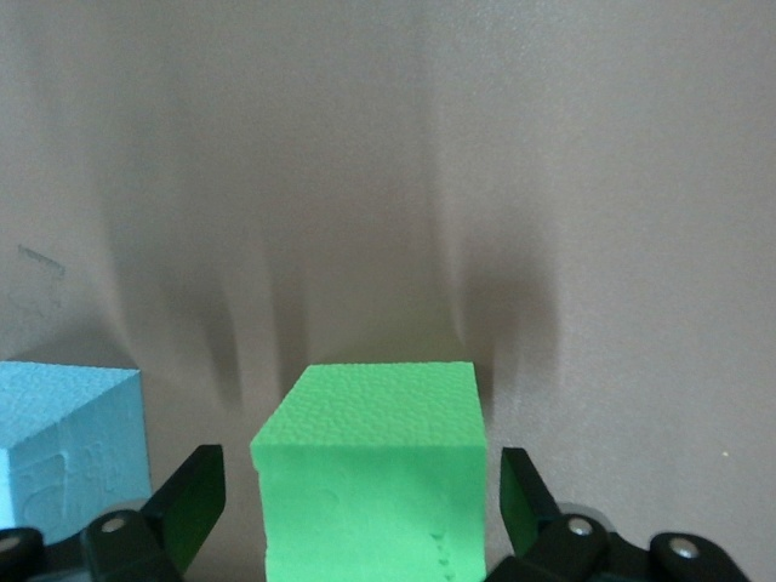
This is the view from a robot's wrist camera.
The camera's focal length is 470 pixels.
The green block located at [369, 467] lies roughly 56 millimetres from the fingertips.
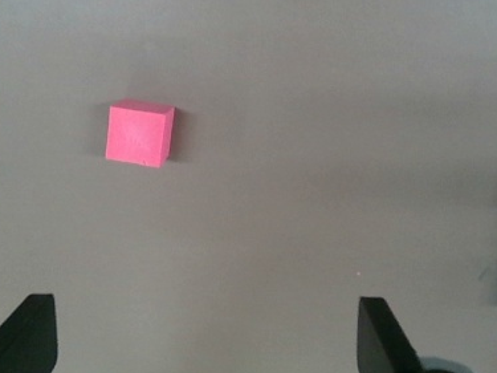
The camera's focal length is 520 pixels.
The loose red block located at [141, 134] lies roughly 411 millimetres from the fingertips.
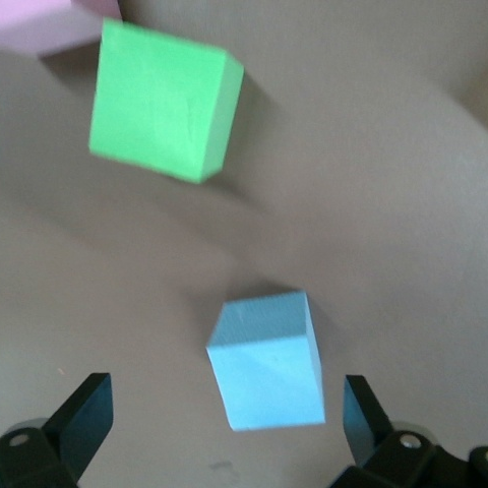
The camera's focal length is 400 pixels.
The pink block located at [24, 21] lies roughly 197 millimetres from the fingertips.
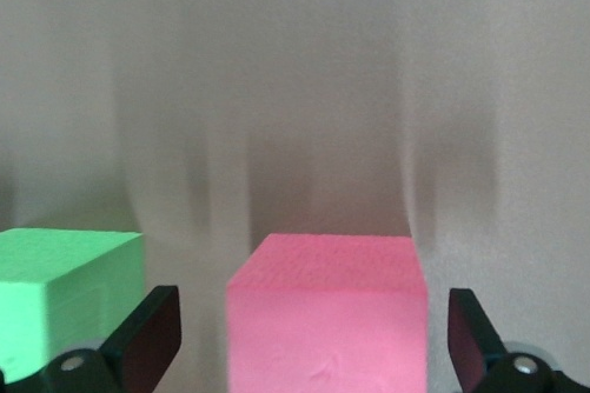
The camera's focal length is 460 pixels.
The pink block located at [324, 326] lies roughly 41 millimetres from the fingertips.
